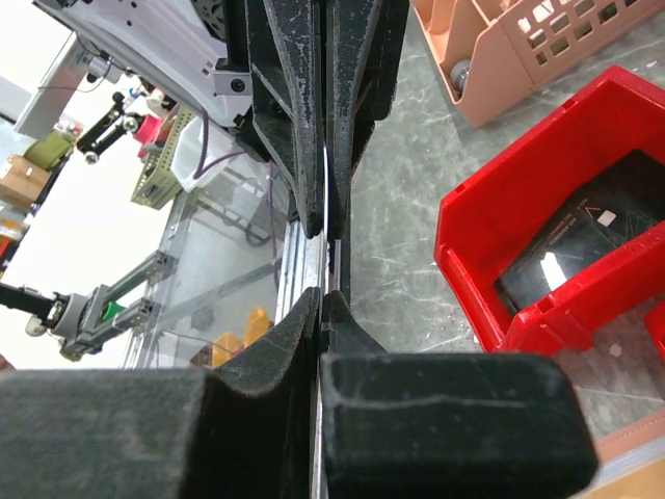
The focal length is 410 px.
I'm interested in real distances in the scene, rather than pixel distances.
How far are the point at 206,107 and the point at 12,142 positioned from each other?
3000 mm

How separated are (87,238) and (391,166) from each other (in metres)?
2.427

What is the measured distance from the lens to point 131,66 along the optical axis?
1.509 feet

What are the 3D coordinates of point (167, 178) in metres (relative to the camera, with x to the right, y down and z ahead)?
(-0.430, -0.170, 1.014)

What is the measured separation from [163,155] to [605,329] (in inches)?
39.08

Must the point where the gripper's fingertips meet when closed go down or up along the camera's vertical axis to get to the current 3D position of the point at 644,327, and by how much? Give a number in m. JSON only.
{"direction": "down", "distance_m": 0.034}

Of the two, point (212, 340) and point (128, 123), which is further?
point (128, 123)

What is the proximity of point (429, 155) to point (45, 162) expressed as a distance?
3.097m

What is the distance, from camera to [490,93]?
1.306ft

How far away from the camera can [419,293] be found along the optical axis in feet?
1.264

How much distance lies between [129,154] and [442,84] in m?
2.499

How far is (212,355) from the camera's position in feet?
1.954

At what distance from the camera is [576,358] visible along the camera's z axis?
0.892 feet

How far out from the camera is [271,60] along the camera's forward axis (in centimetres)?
15.8

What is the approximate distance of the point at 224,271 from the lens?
693mm

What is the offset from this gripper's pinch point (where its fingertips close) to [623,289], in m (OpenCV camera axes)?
(0.163, 0.007, 0.079)

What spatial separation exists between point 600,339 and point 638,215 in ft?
0.285

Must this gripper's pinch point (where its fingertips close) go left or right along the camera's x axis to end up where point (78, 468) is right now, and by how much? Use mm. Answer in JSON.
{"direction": "left", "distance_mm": 16}

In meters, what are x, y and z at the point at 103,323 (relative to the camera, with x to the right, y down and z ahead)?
(-0.538, 0.175, 0.919)

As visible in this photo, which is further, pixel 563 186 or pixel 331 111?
pixel 563 186

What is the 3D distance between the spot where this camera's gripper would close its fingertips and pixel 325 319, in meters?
0.040

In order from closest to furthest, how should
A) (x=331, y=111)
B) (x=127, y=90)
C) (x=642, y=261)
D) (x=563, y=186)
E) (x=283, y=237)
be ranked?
1. (x=331, y=111)
2. (x=642, y=261)
3. (x=563, y=186)
4. (x=283, y=237)
5. (x=127, y=90)

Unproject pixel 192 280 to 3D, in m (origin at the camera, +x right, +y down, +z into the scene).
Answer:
(-0.278, 0.063, 0.767)

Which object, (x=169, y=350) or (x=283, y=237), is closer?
(x=283, y=237)

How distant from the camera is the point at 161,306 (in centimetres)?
81.6

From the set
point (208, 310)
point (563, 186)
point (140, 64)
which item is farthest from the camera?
point (208, 310)

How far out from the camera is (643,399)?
238 mm
